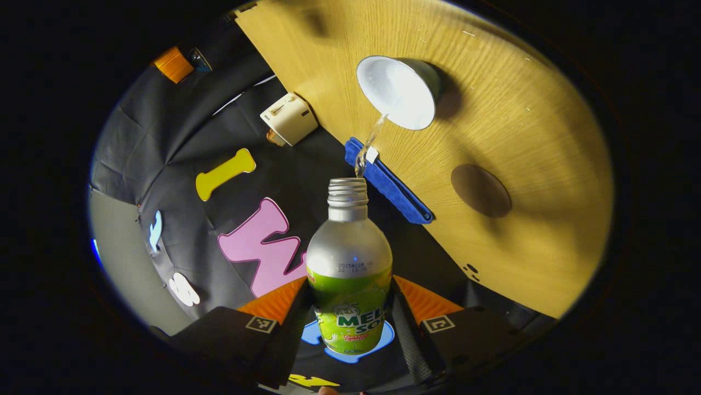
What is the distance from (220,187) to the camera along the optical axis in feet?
1.747

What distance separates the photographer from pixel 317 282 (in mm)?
94

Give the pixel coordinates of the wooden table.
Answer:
[520,137]

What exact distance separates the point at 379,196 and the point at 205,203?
2.125 ft

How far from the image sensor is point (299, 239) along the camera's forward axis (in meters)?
0.470

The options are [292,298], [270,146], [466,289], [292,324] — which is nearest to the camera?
[292,324]

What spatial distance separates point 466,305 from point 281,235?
2.193ft

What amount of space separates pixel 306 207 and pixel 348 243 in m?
0.434

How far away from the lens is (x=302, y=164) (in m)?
0.562

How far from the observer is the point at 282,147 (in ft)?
1.923

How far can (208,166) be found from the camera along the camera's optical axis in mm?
558

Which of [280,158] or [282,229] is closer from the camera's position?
[282,229]

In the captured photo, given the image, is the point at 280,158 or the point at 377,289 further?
the point at 280,158

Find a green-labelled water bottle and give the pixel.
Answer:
(349, 274)

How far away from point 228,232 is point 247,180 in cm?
22.0

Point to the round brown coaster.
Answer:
(480,190)

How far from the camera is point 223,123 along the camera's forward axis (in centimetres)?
48.1

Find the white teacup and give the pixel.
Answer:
(400, 90)

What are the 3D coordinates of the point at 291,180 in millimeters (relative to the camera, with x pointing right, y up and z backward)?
(-190, 75, -542)

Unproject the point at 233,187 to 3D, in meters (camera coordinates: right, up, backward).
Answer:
(-0.419, 0.052, -0.533)

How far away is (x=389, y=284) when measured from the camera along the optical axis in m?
0.105
